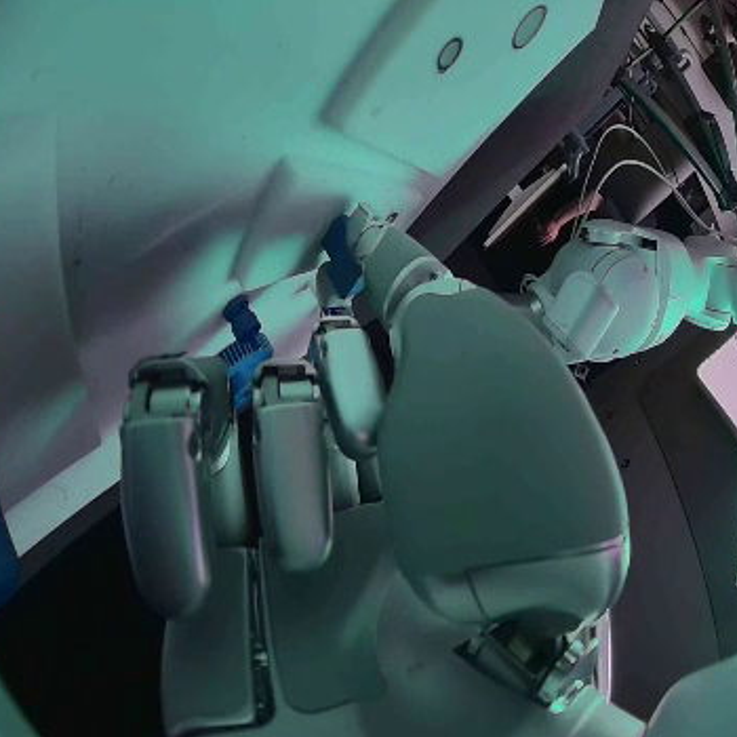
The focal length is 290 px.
does the surface at x=245, y=253 exceed 48 mm in distance from the camera
(yes/no) Yes.
Find the distance between the surface at x=630, y=430 and the surface at x=245, y=253. I need it in mm. Tell me briefly. Looks like 2656 mm.
The surface at x=331, y=230: more than 200 mm from the lens or not? (yes/no) No.
